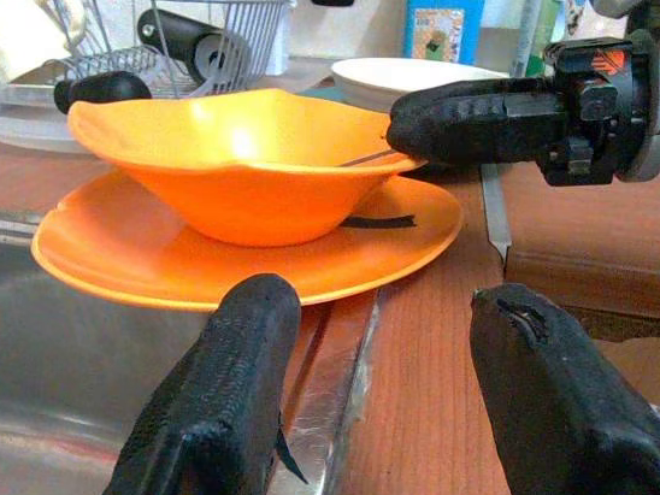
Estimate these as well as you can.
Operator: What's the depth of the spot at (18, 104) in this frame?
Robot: Estimated at 17.1 inches.
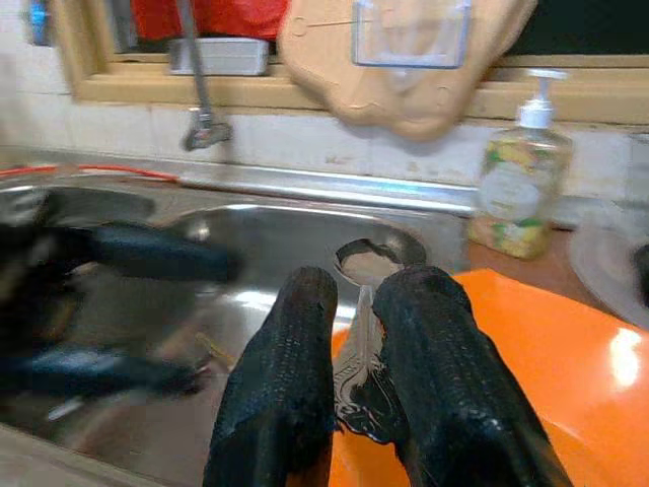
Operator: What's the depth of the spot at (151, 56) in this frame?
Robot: Estimated at 26.6 inches.
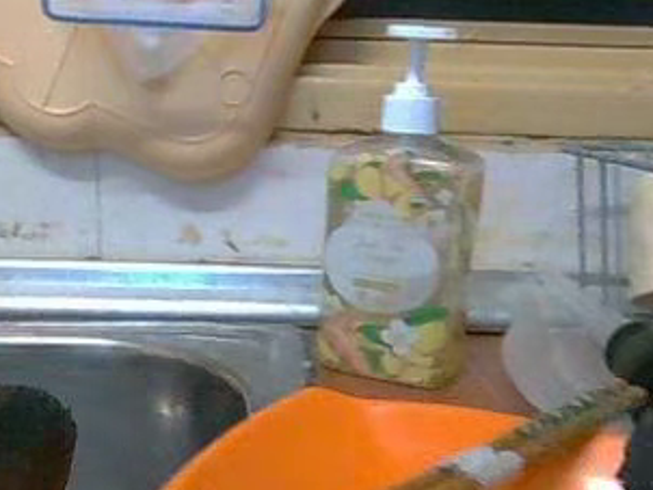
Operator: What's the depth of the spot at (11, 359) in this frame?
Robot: Estimated at 18.8 inches.
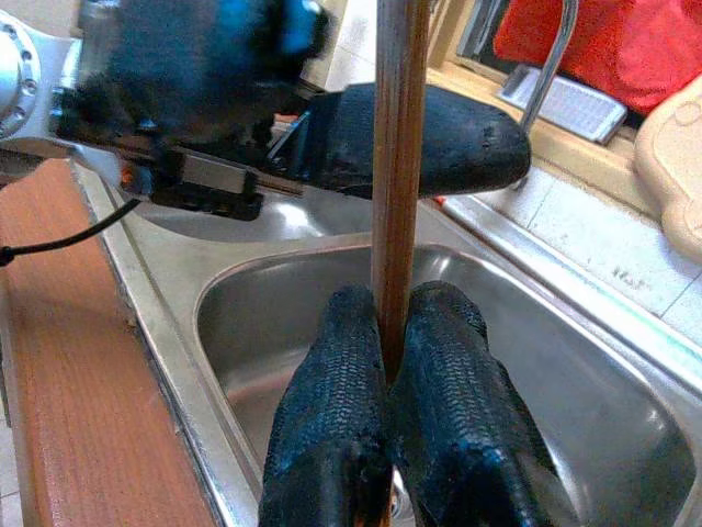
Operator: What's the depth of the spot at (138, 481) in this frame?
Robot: Estimated at 8.1 inches.
